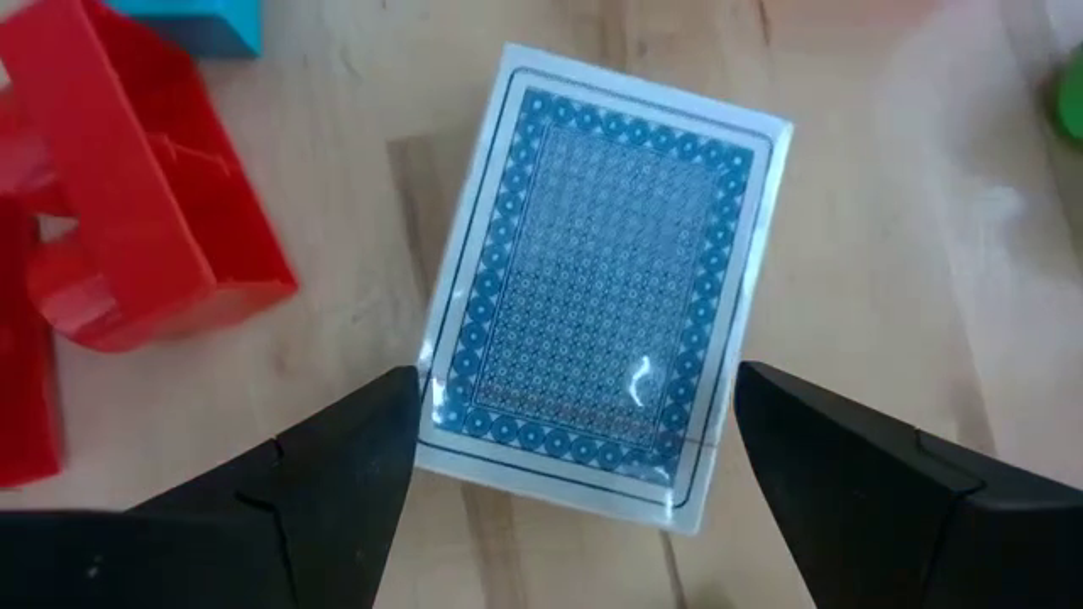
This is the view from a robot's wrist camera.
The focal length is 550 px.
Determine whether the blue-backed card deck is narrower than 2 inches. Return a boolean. False
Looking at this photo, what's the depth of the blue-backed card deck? 5 inches
